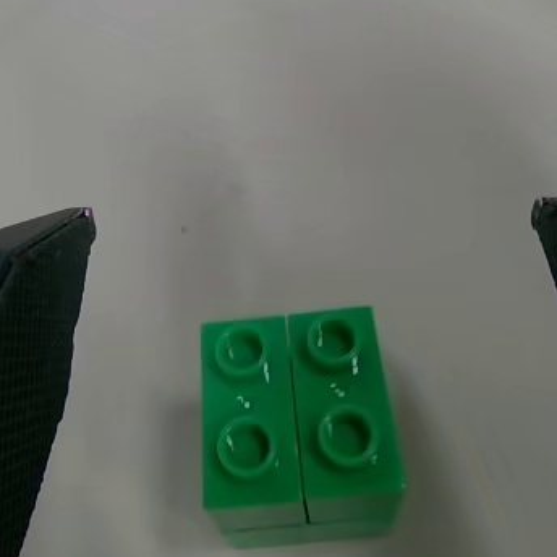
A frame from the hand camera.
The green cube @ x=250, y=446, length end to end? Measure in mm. 37
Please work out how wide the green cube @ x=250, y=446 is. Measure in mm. 16
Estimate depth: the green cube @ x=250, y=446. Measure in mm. 110
